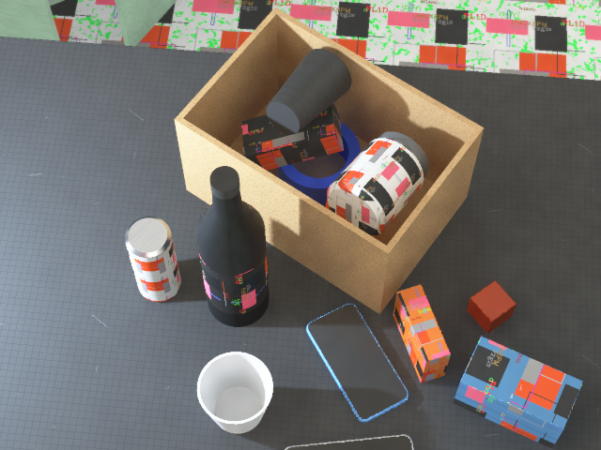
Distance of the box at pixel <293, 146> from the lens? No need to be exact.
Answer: Around 1.5 m.
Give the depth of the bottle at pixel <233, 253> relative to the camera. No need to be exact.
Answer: Around 1.3 m.
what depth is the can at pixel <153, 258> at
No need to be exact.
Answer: Around 1.4 m.
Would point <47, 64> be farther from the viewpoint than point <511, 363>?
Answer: Yep.
